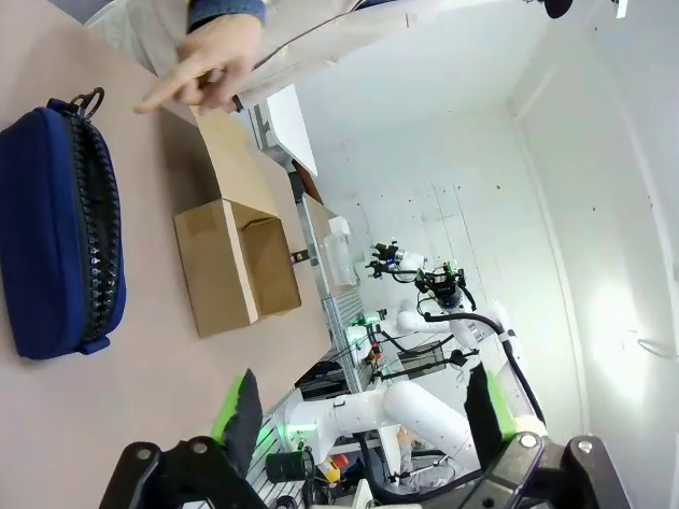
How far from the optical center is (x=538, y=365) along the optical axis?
3.200 m

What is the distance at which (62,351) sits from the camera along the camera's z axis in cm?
23.6

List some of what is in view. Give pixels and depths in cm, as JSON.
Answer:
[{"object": "pouch", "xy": [58, 238], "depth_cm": 22.8}]

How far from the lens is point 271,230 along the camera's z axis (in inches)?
29.60

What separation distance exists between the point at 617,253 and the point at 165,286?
2654 millimetres

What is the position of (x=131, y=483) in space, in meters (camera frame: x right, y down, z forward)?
(-0.052, 0.057, 0.076)

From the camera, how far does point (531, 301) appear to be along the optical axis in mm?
3232

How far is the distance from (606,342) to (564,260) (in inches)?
35.12

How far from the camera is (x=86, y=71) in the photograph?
391 mm

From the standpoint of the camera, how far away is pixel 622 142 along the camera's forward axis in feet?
5.771

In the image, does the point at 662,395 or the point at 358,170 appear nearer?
the point at 662,395

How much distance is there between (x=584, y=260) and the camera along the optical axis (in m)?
2.671

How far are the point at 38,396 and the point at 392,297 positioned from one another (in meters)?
3.400

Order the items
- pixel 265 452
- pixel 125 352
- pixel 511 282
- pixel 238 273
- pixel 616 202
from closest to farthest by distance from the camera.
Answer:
pixel 125 352
pixel 238 273
pixel 265 452
pixel 616 202
pixel 511 282

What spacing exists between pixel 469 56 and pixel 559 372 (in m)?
2.855

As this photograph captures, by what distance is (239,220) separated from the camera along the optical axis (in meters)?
0.696

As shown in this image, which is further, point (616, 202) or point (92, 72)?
point (616, 202)

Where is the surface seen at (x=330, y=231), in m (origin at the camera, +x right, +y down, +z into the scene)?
(-0.054, -0.141, 2.429)
